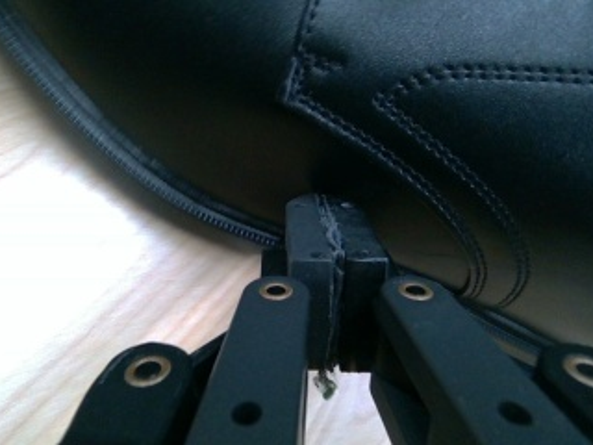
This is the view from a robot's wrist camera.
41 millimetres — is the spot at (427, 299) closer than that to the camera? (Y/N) N
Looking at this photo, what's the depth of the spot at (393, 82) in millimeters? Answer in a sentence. It's 83 millimetres away.
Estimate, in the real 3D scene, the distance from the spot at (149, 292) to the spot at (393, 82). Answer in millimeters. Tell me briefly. Just about 86 millimetres.
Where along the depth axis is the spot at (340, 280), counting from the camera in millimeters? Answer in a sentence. Its depth is about 82 millimetres.
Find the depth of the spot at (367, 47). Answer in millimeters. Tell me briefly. Close to 82 millimetres.
